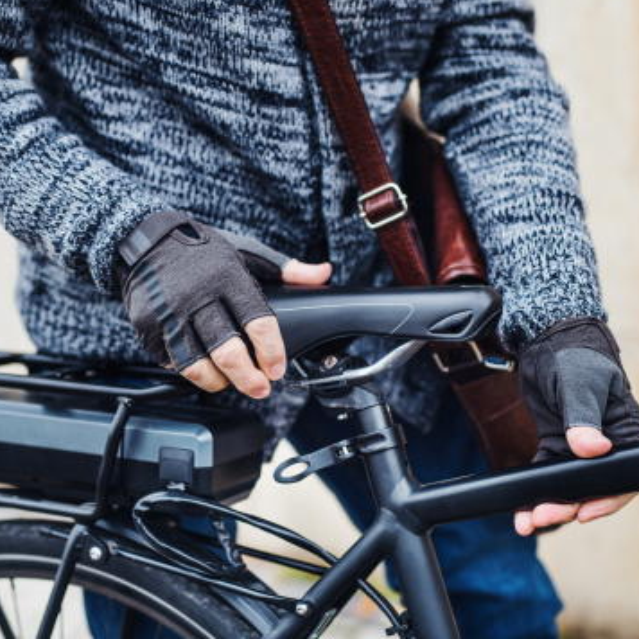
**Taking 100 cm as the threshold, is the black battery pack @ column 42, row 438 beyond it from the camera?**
No.

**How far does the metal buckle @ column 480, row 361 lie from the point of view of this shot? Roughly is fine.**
89 cm.

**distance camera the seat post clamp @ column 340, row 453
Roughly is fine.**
78 cm.

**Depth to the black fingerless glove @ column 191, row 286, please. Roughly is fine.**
70 cm.

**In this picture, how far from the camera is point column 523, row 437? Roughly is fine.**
90 cm.

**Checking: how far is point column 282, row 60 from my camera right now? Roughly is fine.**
84 cm.

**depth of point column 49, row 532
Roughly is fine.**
84 cm.

